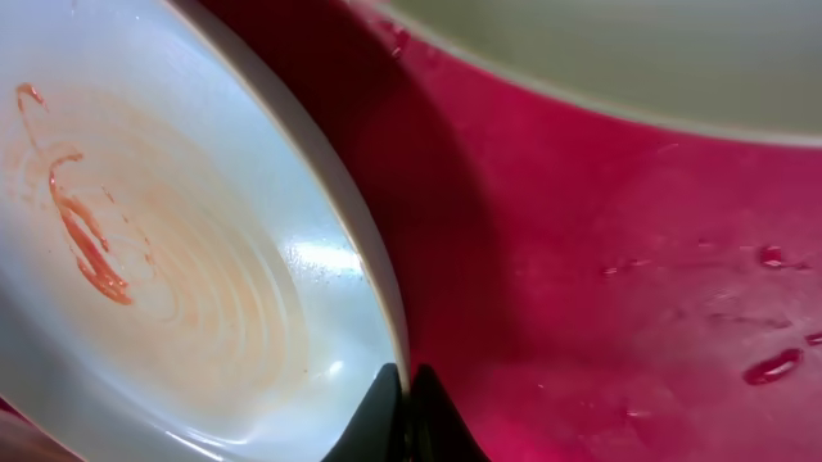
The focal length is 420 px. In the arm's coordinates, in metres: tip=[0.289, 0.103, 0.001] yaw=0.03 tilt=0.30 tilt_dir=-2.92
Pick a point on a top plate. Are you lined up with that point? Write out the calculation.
Top plate: at (203, 326)
Where the gripper would land: (420, 347)
Offset right in the image ~ -0.065 m
Offset up in the image ~ -0.007 m (measured parallel to the ground, though from here the point appears above the landing spot)
Image right, in the arm's axes = (cos(yaw), sin(yaw)) = (cos(0.03), sin(0.03)) = (1.000, 0.030)
Image up, in the arm's axes = (-sin(yaw), cos(yaw)) = (-0.030, 1.000)
Move = offset right * image right + offset up * image up = -0.065 * (1.000, 0.030) + (-0.007) * (-0.030, 1.000) = (-0.065, -0.009) m
Goal = tip + move = (0.289, 0.103) + (-0.065, -0.009) = (0.224, 0.094) m
Distance to move = sqrt((-0.065)**2 + (-0.009)**2) = 0.066 m
Lined up (within 0.02 m)? 0.066 >= 0.02, so no
